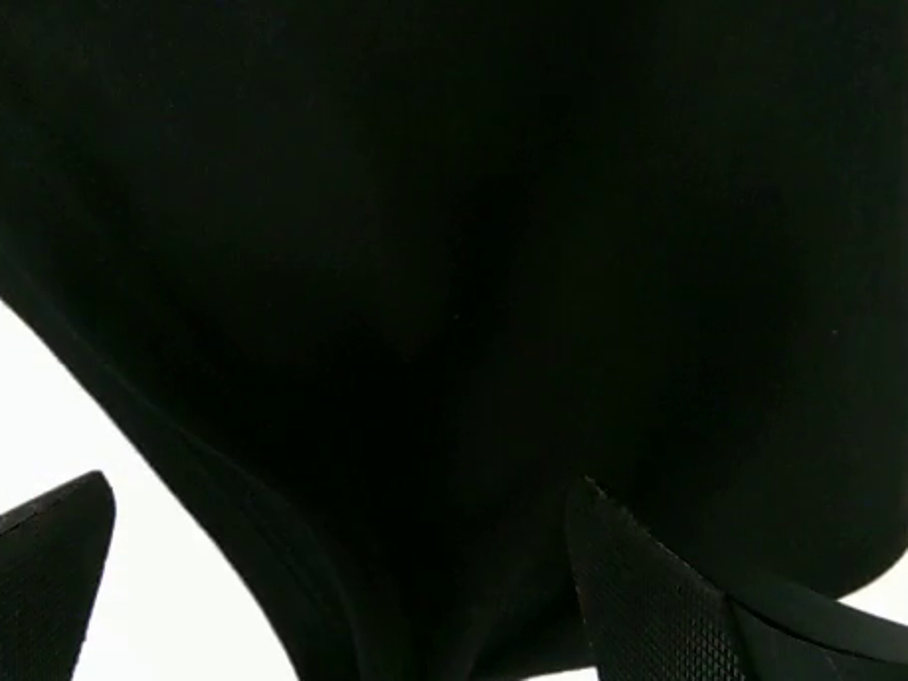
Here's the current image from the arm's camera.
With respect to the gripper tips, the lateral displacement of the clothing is 14 mm right.
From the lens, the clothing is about 163 mm away.
